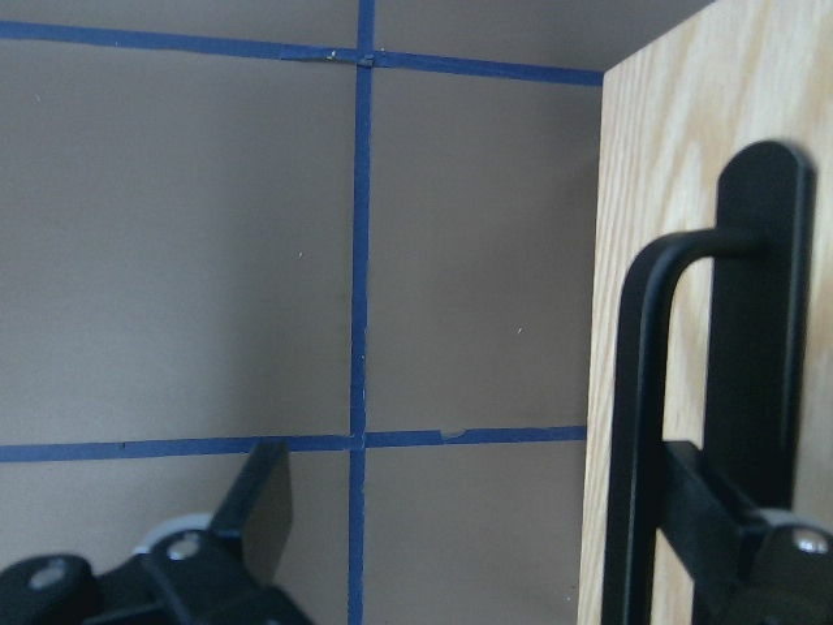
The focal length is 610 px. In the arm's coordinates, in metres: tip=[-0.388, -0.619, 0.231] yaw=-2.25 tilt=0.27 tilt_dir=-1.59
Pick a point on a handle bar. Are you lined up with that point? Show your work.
Handle bar: pixel (639, 430)
Going straight down, the gripper lands at: (378, 357)
Offset right in the image ≈ 0.032 m
Offset up in the image ≈ 0.012 m (measured parallel to the ground, though from here the point appears below the landing spot)
Image right, in the arm's axes = (cos(yaw), sin(yaw)) = (cos(-2.25), sin(-2.25)) = (-0.628, -0.778)
Image up, in the arm's axes = (-sin(yaw), cos(yaw)) = (0.778, -0.628)
Move = offset right × image right + offset up × image up = 0.032 × (-0.628, -0.778) + 0.012 × (0.778, -0.628) = (-0.011, -0.032) m
New position = tip + move = (-0.388, -0.619) + (-0.011, -0.032) = (-0.399, -0.651) m
Distance to move = √((-0.011)² + (-0.032)²) = 0.034 m
Lined up (within 0.02 m)? 0.034 ≥ 0.02, so no
